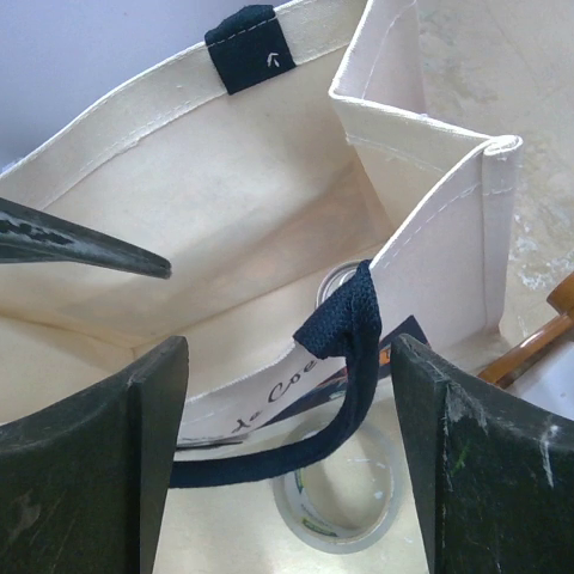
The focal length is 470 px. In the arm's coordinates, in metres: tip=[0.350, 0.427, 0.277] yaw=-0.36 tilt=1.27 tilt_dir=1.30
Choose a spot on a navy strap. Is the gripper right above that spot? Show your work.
Navy strap: pixel (344, 325)
Spot straight below the gripper: (306, 357)
Offset right in the picture ~ 0.018 m
Offset up in the picture ~ 0.004 m
Picture right, in the arm's axes = (cos(yaw), sin(yaw)) = (cos(-0.36), sin(-0.36)) = (0.936, -0.352)
Picture up, in the arm's axes = (-sin(yaw), cos(yaw)) = (0.352, 0.936)
Move = offset right * picture right + offset up * picture up = 0.018 * (0.936, -0.352) + 0.004 * (0.352, 0.936) = (0.018, -0.003) m
New position = tip + move = (0.350, 0.427) + (0.018, -0.003) = (0.368, 0.424) m
Length of the move = sqrt(0.018**2 + (-0.003)**2) = 0.018 m
Lined up (within 0.02 m)? 0.018 < 0.02, so yes
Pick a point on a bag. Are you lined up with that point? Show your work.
Bag: pixel (278, 156)
Spot straight below the gripper: (306, 357)
Offset right in the picture ~ -0.035 m
Offset up in the picture ~ 0.145 m
Picture right, in the arm's axes = (cos(yaw), sin(yaw)) = (cos(-0.36), sin(-0.36)) = (0.936, -0.352)
Picture up, in the arm's axes = (-sin(yaw), cos(yaw)) = (0.352, 0.936)
Move = offset right * picture right + offset up * picture up = -0.035 * (0.936, -0.352) + 0.145 * (0.352, 0.936) = (0.018, 0.148) m
New position = tip + move = (0.350, 0.427) + (0.018, 0.148) = (0.368, 0.575) m
Length of the move = sqrt(0.018**2 + 0.148**2) = 0.149 m
Lined up (within 0.02 m)? 0.149 >= 0.02, so no
